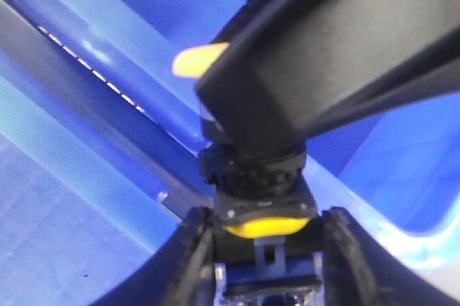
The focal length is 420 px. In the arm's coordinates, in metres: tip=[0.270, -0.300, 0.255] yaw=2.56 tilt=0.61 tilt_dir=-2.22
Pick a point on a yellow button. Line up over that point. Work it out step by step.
Yellow button: at (265, 226)
Spot straight below the gripper: (264, 262)
Gap right in the image ~ -0.001 m
Gap up in the image ~ 0.009 m
Image right, in the arm's axes = (cos(yaw), sin(yaw)) = (cos(2.56), sin(2.56)) = (-0.836, 0.549)
Image up, in the arm's axes = (-sin(yaw), cos(yaw)) = (-0.549, -0.836)
Move = gap right * image right + gap up * image up = -0.001 * (-0.836, 0.549) + 0.009 * (-0.549, -0.836) = (-0.004, -0.008) m
Target = tip + move = (0.270, -0.300) + (-0.004, -0.008) = (0.266, -0.308) m
Length of the move = sqrt((-0.004)**2 + (-0.008)**2) = 0.009 m
Lined up before the move (within 0.02 m)? 0.009 < 0.02, so yes
